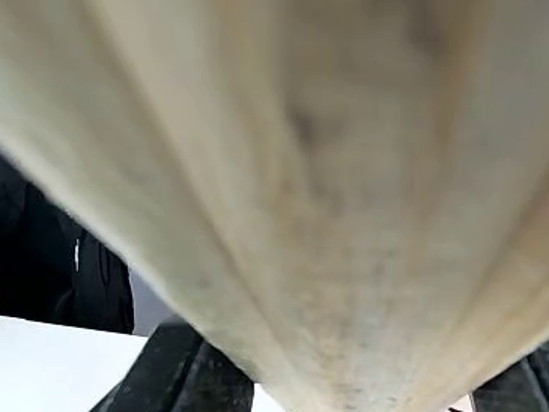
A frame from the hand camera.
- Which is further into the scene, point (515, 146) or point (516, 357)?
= point (516, 357)
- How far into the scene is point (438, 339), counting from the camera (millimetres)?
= 57
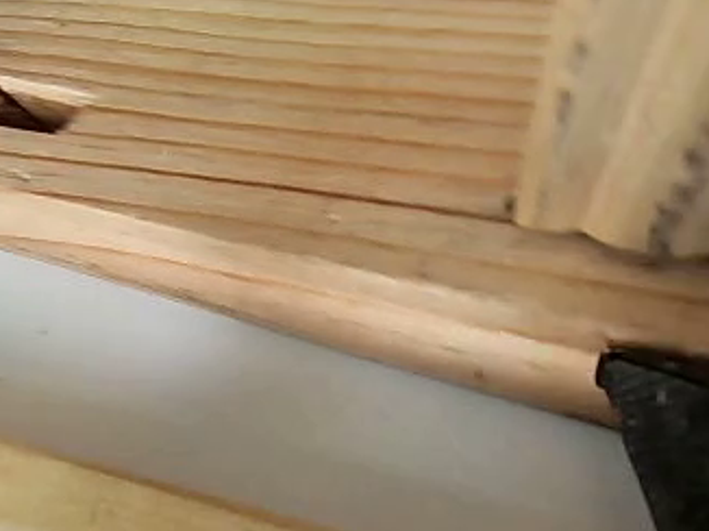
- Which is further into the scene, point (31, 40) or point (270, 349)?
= point (31, 40)
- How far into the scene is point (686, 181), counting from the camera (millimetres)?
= 88
